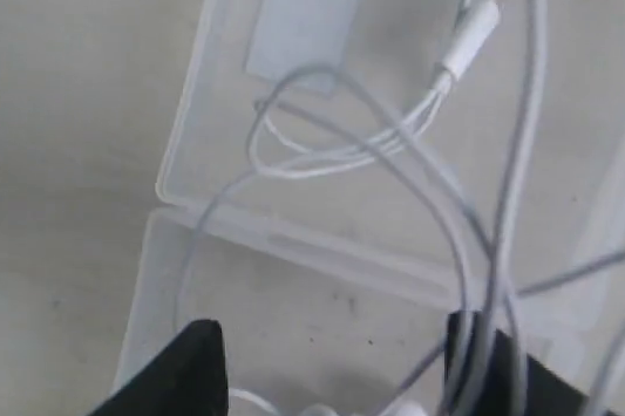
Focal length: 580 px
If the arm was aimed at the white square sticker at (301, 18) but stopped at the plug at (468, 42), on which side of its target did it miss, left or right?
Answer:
Right.
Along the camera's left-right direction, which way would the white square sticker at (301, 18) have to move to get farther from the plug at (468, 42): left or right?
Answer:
Left.
